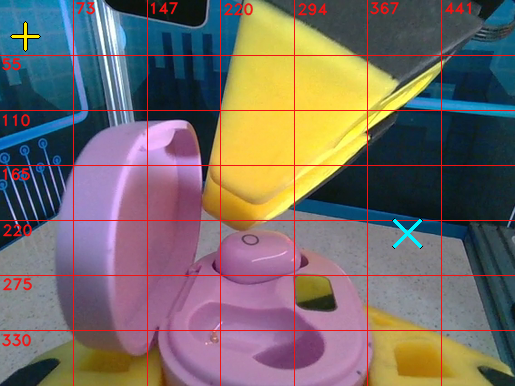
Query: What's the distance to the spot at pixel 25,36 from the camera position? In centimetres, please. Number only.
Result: 56.6
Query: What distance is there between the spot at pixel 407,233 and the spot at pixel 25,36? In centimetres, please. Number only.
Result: 70.9
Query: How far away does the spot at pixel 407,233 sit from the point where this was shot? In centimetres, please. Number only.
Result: 61.1
